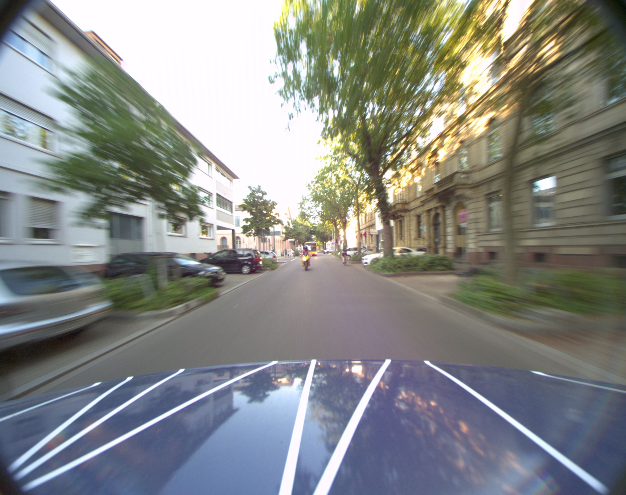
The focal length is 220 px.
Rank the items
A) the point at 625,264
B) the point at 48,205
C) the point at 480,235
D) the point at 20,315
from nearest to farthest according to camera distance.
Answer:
the point at 20,315, the point at 625,264, the point at 48,205, the point at 480,235

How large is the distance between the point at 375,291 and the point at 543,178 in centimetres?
878

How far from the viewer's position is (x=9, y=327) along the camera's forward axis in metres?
2.87

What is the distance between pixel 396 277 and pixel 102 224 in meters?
10.8

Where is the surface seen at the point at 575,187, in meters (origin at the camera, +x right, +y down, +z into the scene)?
(9.68, -2.32, 8.15)

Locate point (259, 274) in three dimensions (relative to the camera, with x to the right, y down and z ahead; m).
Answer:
(-3.64, 1.62, 14.48)

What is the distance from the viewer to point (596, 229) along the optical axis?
7.52 meters

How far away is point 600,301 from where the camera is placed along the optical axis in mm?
4018

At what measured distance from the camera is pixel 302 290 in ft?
27.9

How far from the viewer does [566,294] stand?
14.8 ft

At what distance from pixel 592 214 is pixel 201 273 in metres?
14.2

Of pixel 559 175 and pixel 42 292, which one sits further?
pixel 559 175

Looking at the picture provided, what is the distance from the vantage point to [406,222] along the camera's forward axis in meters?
23.2

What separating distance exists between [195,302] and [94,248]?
7.80 metres

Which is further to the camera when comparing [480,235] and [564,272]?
[480,235]

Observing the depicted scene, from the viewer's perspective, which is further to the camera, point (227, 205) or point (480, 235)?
point (227, 205)

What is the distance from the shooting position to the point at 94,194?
5061mm

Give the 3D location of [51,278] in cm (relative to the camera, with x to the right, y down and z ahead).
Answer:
(-439, 48, 367)

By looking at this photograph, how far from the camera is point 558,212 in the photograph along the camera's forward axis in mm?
8706

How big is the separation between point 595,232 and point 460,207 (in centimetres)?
782

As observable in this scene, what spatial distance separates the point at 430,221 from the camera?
60.7 feet

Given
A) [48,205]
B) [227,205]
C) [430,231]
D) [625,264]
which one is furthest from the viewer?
[227,205]

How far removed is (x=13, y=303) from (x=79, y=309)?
0.70 meters
